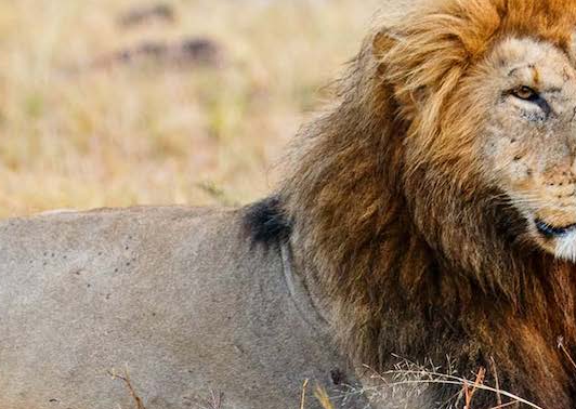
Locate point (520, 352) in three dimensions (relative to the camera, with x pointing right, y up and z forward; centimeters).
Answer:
(75, -48, 450)

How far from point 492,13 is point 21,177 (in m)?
4.67

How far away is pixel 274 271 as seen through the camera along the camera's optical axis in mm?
5045

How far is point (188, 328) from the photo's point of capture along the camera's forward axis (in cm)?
502

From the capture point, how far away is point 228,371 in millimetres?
4902

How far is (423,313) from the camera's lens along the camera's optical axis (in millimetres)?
4552

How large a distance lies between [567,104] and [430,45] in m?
0.49

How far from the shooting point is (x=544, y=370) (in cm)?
451

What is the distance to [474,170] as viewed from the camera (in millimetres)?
4464

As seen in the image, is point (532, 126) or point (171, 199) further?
point (171, 199)

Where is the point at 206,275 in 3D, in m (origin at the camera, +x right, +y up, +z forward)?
(-0.30, -0.26, 5.12)

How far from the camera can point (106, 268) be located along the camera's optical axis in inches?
207

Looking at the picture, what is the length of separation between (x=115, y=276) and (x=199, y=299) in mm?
375

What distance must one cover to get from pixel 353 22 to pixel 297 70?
186 cm

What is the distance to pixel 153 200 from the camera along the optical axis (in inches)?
313

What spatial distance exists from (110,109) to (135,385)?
558cm

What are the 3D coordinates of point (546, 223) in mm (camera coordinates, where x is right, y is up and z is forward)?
(804, -59, 4318)

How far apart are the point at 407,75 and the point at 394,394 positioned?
3.46 ft

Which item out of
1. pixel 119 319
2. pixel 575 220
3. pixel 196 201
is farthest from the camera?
pixel 196 201

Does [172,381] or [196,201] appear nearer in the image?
[172,381]

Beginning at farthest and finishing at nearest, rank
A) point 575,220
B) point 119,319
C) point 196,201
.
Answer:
1. point 196,201
2. point 119,319
3. point 575,220

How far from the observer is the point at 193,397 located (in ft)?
16.1
